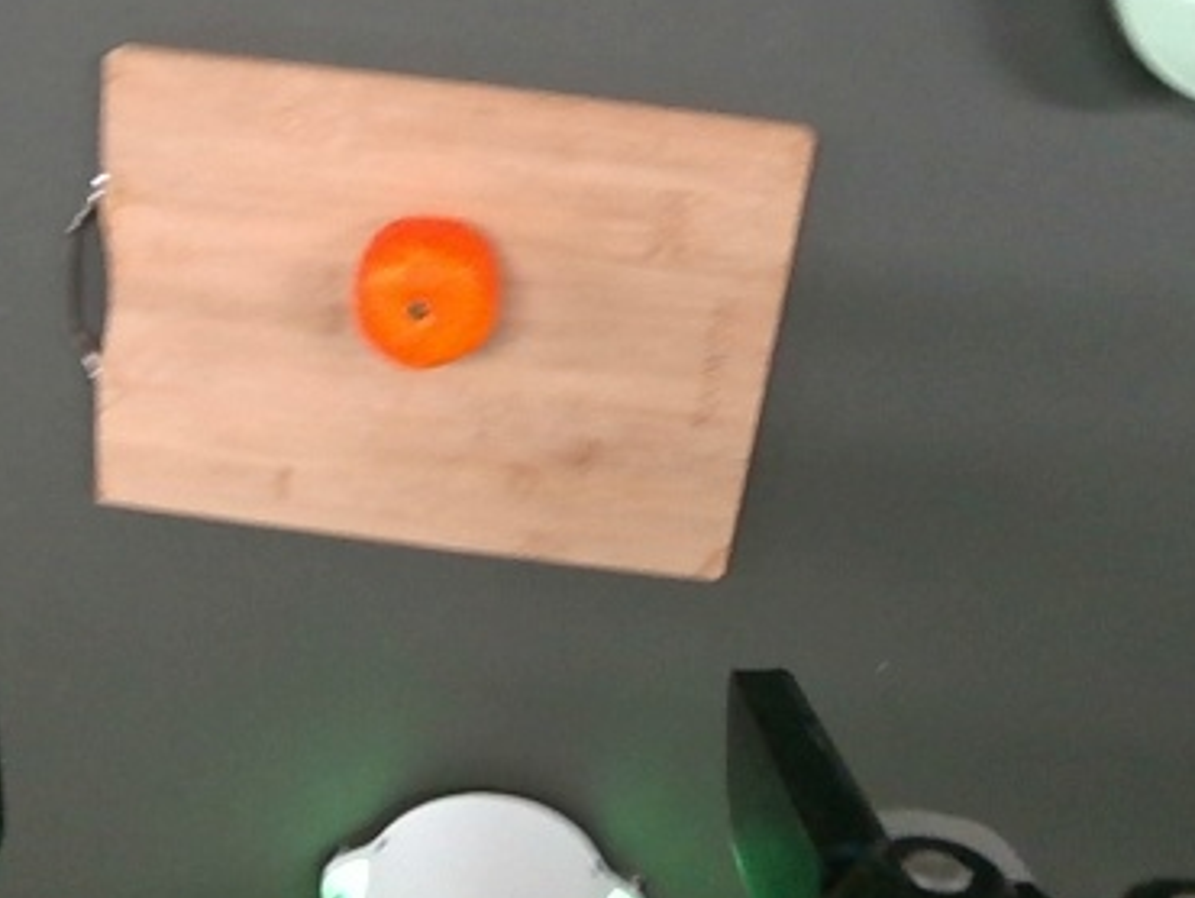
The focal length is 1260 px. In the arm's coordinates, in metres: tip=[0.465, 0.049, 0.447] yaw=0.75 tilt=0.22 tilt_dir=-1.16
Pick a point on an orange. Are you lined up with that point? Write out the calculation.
Orange: pixel (424, 269)
Going straight down, the gripper lands at: (491, 142)
Gap right in the image ~ -0.028 m
Gap up in the image ~ -0.046 m
Image right, in the arm's axes = (cos(yaw), sin(yaw)) = (cos(0.75), sin(0.75)) = (0.732, 0.682)
Image up, in the arm's axes = (-sin(yaw), cos(yaw)) = (-0.682, 0.732)
Move = gap right * image right + gap up * image up = -0.028 * (0.732, 0.682) + (-0.046) * (-0.682, 0.732) = (0.011, -0.053) m
New position = tip + move = (0.465, 0.049) + (0.011, -0.053) = (0.476, -0.004) m
Distance to move = sqrt(0.011**2 + (-0.053)**2) = 0.054 m
Lined up (within 0.02 m)? 0.054 >= 0.02, so no
